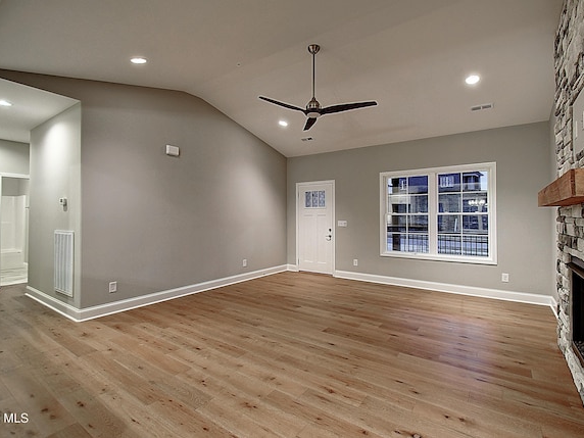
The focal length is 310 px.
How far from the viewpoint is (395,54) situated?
3.61 m

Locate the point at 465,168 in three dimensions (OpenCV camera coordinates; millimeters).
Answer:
(2989, -862, 5171)

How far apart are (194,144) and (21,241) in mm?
6513

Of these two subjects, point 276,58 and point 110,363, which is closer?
point 110,363

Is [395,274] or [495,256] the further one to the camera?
[395,274]

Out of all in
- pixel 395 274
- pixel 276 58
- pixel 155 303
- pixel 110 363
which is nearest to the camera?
pixel 110 363

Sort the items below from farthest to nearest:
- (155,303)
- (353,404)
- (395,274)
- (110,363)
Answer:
1. (395,274)
2. (155,303)
3. (110,363)
4. (353,404)

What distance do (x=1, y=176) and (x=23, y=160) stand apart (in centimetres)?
48

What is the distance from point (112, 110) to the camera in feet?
14.4

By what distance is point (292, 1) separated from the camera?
279 cm

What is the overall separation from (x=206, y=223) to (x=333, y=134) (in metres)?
2.96

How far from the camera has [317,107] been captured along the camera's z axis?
361 centimetres

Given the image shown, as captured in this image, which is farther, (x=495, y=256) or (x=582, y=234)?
(x=495, y=256)

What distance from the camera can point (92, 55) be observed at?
3.47 metres

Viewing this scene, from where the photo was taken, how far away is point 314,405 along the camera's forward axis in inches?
85.7

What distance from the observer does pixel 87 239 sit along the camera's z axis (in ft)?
13.6

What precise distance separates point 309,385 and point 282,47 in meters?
3.59

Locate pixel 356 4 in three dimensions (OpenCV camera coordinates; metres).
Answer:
(0.62, -2.02, 2.86)

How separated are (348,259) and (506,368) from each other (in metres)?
3.92

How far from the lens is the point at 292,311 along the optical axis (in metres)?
4.36

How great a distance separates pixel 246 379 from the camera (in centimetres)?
256

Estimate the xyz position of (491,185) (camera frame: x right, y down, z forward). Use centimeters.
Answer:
(329, -55, 493)

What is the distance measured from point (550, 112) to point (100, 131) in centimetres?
633
